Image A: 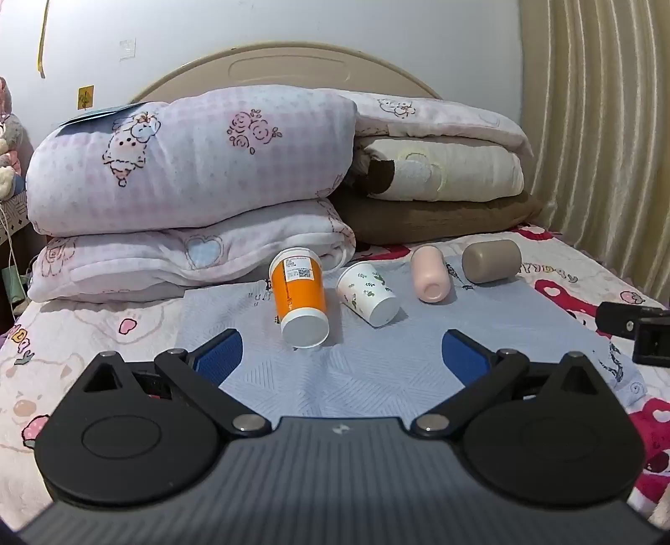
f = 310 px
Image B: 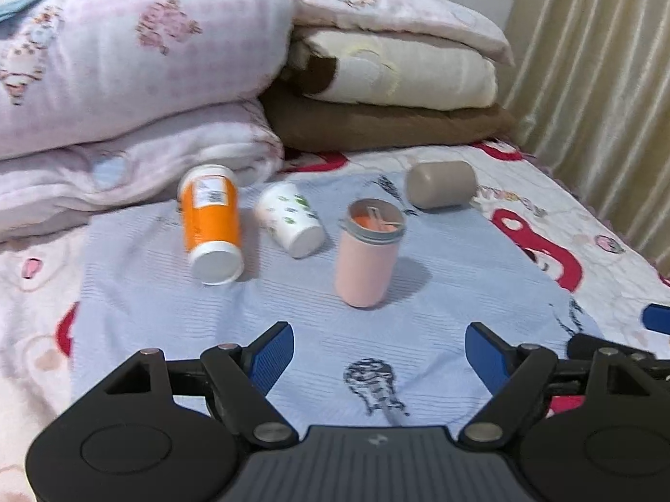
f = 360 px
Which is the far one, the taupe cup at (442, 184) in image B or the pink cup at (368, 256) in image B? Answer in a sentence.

The taupe cup is farther.

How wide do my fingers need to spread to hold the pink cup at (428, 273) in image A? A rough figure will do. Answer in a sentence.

That'd be about 0.06 meters.

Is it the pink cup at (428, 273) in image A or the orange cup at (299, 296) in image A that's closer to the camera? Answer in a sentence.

That would be the orange cup.

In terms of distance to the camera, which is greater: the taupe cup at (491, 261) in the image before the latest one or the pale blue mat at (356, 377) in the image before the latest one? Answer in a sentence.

The taupe cup is further.

